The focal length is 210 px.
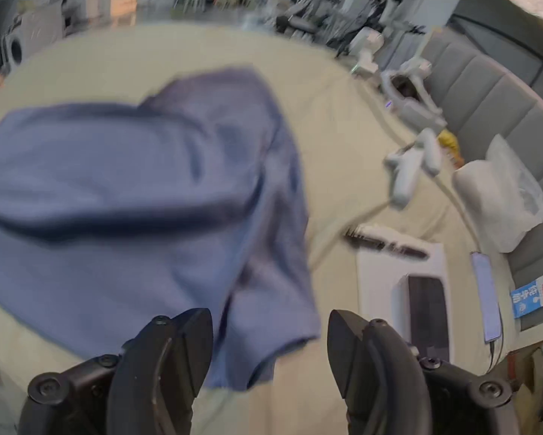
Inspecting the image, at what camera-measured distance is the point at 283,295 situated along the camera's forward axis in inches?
6.80

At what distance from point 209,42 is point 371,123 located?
1.724 ft

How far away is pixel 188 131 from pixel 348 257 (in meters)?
0.243

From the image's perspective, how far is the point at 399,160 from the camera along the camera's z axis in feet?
1.024

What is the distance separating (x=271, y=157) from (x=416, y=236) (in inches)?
9.33

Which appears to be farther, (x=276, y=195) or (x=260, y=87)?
(x=260, y=87)

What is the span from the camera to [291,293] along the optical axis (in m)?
0.176

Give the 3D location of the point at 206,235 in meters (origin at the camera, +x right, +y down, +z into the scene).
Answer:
(-0.058, 0.016, 0.184)

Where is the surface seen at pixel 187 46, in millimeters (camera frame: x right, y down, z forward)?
(-234, -472, 438)

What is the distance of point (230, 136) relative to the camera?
253 mm

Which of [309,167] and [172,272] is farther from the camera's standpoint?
[309,167]

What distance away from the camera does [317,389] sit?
14.2 cm

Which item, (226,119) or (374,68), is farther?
(374,68)

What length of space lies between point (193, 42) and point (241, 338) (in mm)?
722

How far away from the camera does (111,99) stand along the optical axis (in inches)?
10.12

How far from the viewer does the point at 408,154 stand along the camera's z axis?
1.020 ft

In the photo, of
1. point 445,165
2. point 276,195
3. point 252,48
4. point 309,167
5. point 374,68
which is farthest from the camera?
point 374,68

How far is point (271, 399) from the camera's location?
131 millimetres

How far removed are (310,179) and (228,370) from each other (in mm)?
224

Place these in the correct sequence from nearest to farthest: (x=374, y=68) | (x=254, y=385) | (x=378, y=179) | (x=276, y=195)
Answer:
(x=254, y=385) < (x=276, y=195) < (x=378, y=179) < (x=374, y=68)

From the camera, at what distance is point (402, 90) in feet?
1.815

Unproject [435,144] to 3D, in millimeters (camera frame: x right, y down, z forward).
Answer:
(376, -168, 378)

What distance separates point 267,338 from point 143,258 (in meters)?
0.123
